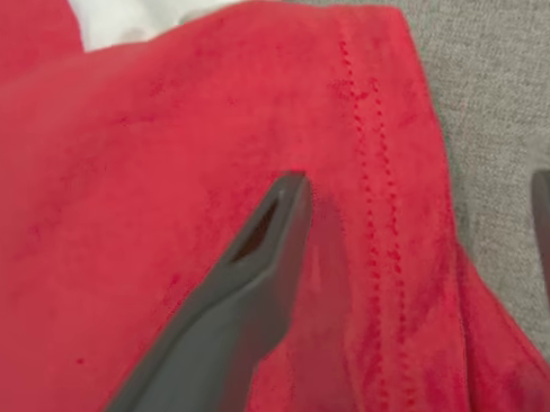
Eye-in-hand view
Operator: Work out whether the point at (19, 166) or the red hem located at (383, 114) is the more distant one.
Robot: The point at (19, 166)
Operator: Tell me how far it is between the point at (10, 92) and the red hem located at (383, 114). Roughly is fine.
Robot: 10 centimeters
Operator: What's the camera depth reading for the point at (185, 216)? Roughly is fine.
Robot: 14 centimeters
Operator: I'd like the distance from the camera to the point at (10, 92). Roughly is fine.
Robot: 16 centimeters
